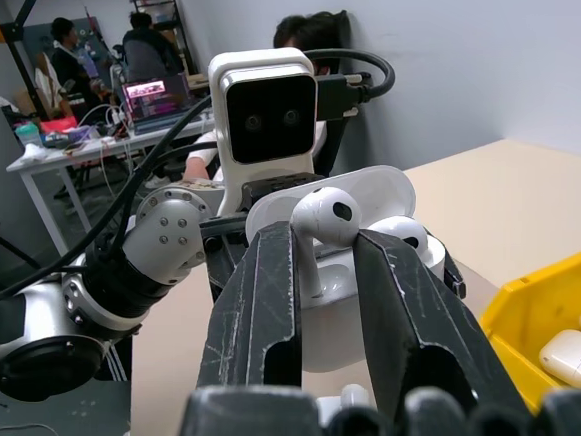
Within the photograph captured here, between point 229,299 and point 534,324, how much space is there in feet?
1.05

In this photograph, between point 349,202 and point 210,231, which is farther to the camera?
point 210,231

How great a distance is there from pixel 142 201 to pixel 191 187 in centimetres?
3.3

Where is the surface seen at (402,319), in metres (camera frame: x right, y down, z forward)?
(0.018, 0.016, 0.064)

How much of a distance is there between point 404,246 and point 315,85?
4.73 inches

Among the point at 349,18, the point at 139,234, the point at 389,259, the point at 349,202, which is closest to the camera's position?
the point at 389,259

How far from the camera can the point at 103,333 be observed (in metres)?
0.29

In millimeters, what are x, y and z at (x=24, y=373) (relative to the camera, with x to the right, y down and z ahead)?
(-178, 104, 265)

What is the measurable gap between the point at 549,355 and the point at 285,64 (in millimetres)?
292

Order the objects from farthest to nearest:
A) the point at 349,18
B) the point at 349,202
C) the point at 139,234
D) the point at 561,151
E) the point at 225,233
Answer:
the point at 349,18
the point at 561,151
the point at 139,234
the point at 225,233
the point at 349,202

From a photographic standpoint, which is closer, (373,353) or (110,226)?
(373,353)

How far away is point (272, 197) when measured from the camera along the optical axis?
0.400ft

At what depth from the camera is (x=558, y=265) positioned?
304mm

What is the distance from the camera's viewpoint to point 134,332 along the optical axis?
0.32 metres

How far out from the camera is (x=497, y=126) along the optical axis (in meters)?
0.83

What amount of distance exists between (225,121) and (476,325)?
0.459ft

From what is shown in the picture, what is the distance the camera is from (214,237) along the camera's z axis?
15.5cm

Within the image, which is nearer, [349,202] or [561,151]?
[349,202]

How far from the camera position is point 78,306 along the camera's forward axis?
0.27 m

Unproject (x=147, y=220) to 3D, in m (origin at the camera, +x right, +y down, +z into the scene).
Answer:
(-0.092, 0.002, 0.256)

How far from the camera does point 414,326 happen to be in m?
0.06

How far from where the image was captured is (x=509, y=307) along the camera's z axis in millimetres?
290

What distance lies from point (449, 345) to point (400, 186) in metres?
0.07
